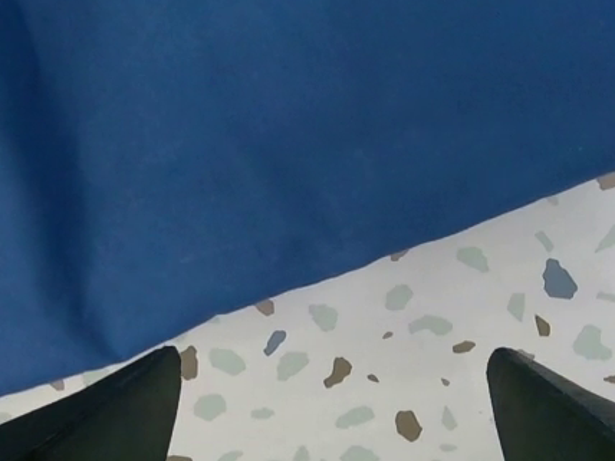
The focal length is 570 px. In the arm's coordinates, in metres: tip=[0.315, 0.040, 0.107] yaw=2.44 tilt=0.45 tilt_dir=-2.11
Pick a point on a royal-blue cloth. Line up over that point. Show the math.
Royal-blue cloth: at (299, 111)
Going straight down, the gripper lands at: (353, 242)
Gap right in the image ≈ -0.020 m
Gap up in the image ≈ 0.051 m
Image right, in the arm's axes = (cos(yaw), sin(yaw)) = (cos(2.44), sin(2.44)) = (-0.764, 0.645)
Image up, in the arm's axes = (-sin(yaw), cos(yaw)) = (-0.645, -0.764)
Move = gap right · image right + gap up · image up = -0.020 · (-0.764, 0.645) + 0.051 · (-0.645, -0.764) = (-0.018, -0.052) m
New position = tip + move = (0.315, 0.040) + (-0.018, -0.052) = (0.297, -0.012) m
Distance to move = √((-0.018)² + (-0.052)²) = 0.055 m
Already lined up (within 0.02 m)? 0.055 ≥ 0.02, so no
